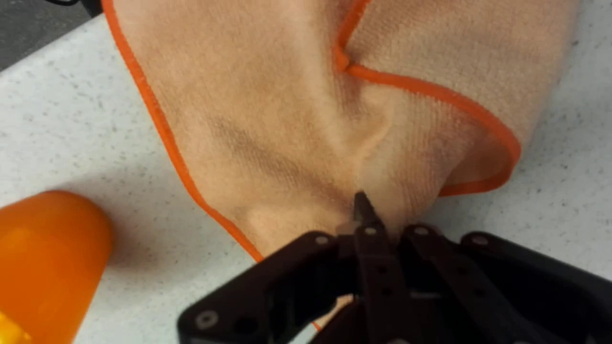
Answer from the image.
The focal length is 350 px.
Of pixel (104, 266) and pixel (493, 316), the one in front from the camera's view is pixel (493, 316).
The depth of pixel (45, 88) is 0.168 m.
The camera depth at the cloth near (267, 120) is 0.156 m.
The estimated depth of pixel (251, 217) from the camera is 0.173 m.
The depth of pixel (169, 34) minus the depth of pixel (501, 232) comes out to -0.057 m.
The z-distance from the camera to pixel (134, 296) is 0.233 m.
